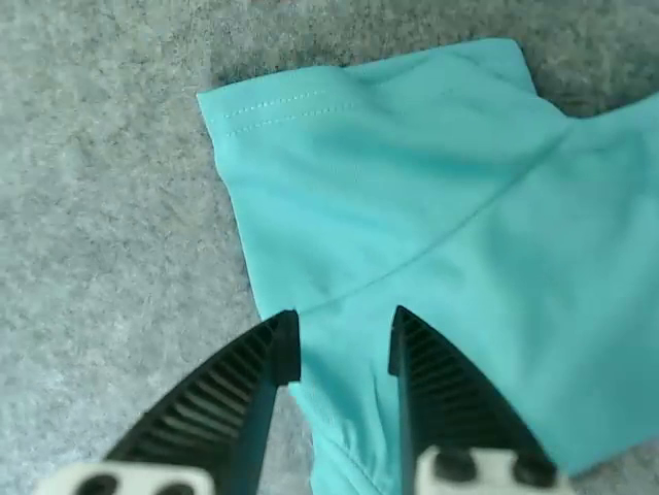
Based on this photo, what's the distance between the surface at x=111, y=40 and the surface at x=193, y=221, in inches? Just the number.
3.0

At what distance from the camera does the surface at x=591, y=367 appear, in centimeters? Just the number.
20.3

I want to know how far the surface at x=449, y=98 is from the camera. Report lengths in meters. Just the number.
0.180

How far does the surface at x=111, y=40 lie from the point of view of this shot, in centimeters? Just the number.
18.4

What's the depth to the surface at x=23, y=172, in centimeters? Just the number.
20.0

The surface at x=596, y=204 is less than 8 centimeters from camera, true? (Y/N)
N

